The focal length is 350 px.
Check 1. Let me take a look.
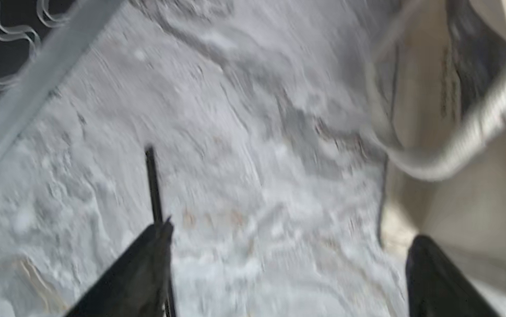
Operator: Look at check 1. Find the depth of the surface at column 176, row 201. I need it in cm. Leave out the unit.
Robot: 37.3
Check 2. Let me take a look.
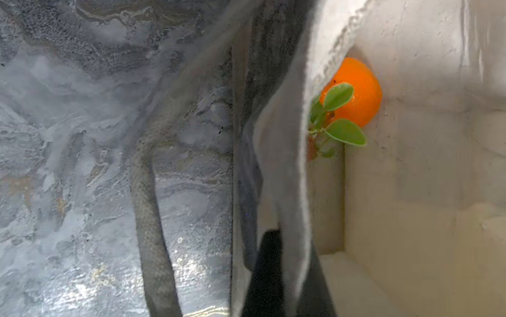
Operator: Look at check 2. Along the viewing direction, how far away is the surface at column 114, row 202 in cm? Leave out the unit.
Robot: 29.3
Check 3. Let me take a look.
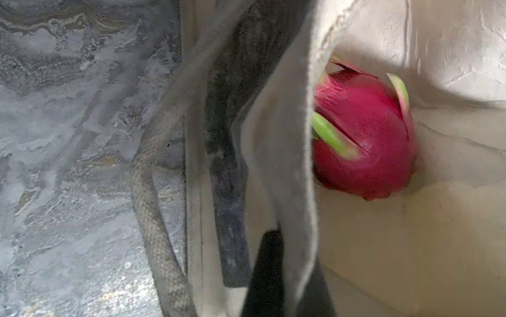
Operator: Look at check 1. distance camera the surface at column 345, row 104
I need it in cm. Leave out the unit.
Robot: 38.9
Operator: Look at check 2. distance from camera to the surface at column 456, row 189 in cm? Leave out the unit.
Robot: 28.5
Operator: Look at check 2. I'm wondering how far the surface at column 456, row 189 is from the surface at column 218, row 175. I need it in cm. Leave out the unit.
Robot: 20.3
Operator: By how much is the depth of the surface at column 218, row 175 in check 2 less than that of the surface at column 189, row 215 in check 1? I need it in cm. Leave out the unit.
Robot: 5.3
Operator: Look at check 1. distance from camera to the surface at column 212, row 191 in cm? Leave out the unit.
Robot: 37.5
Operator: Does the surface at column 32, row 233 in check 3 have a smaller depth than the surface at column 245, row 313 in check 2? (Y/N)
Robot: N.
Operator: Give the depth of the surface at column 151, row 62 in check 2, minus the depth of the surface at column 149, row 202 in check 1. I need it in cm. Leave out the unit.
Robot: -9.0
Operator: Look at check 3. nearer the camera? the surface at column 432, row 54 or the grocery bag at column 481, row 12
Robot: grocery bag at column 481, row 12
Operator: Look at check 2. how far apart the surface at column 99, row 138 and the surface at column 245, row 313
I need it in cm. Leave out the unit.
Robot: 24.2
